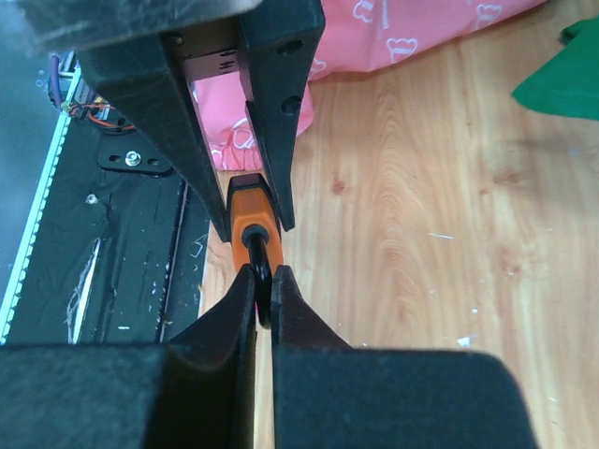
(1) Is the point at (430, 166) more remote from the camera than the point at (194, 299)?
Solution: yes
(2) Is the point at (21, 293) more remote from the camera than the point at (182, 130)?
Solution: yes
(3) Is the point at (407, 259) more remote from the camera than the point at (269, 97)?
Solution: yes
(4) What's the 3D distance the point at (430, 166) to the point at (194, 299), in millimetres? Leave out the unit.
Solution: 255
(5) Give me the depth of the point at (150, 325). Give it in millimetres. Leave out the unit.
Solution: 327
